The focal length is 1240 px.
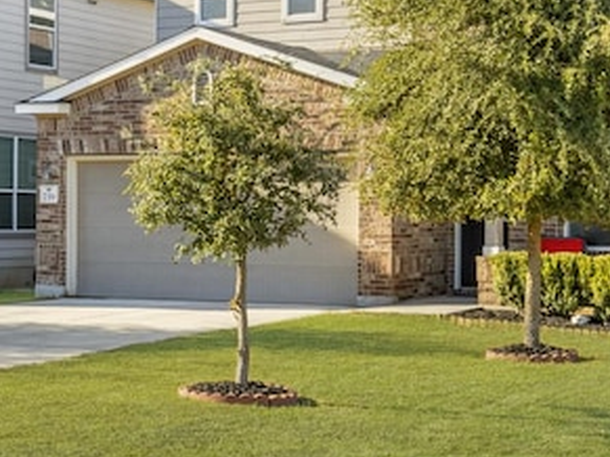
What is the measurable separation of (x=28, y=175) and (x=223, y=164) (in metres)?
16.2

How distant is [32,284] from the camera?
2522cm

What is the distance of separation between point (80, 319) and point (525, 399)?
814 cm

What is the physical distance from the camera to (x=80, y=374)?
11600 millimetres

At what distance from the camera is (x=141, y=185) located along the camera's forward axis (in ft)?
33.4

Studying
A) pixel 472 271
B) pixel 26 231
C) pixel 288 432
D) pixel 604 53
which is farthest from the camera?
pixel 26 231

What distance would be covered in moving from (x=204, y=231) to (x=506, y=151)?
13.6ft

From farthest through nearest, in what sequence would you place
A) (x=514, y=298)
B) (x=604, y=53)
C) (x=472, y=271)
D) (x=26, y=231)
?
(x=26, y=231) → (x=472, y=271) → (x=514, y=298) → (x=604, y=53)

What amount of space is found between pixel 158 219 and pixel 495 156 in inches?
165

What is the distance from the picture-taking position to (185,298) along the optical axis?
2029cm

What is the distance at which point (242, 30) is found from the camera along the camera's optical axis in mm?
22390

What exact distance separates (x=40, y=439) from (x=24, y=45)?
17542 millimetres

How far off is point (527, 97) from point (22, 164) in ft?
50.2

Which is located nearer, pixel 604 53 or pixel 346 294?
pixel 604 53

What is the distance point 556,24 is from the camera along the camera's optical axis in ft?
40.9

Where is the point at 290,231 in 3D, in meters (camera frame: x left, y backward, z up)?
(0.12, -10.37, -0.02)

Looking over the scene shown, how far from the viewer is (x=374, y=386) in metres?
11.0

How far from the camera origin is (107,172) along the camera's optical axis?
812 inches

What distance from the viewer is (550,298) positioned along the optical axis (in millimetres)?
16561

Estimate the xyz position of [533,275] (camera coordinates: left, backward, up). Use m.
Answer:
(-2.54, -13.76, -0.52)

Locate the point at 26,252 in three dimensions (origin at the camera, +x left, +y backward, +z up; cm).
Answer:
(562, -2516, -48)

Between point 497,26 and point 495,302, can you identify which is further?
point 495,302
